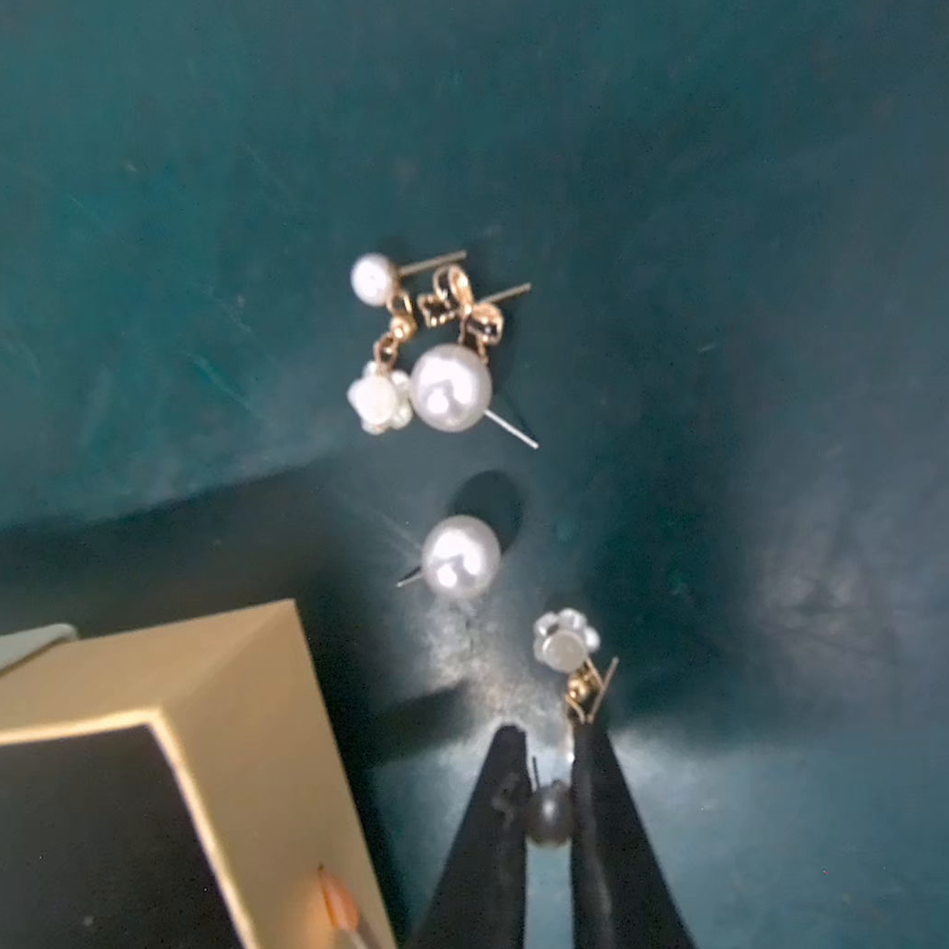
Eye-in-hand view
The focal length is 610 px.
width of the single pearl stud: 16 mm.
